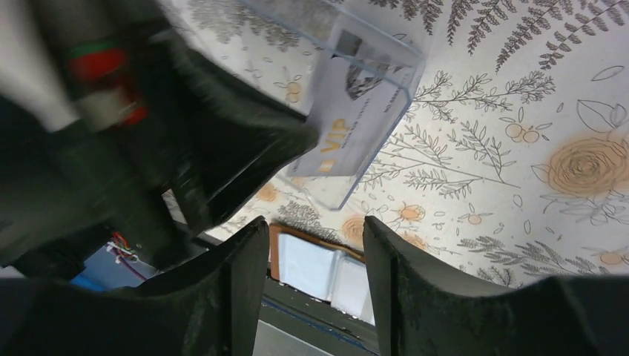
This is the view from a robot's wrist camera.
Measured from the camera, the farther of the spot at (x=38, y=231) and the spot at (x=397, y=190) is the spot at (x=397, y=190).
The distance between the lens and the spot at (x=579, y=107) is 176 millimetres.
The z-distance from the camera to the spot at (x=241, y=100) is 128 millimetres.
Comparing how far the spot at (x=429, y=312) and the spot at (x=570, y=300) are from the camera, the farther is the spot at (x=429, y=312).
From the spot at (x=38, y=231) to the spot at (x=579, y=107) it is 248 millimetres.
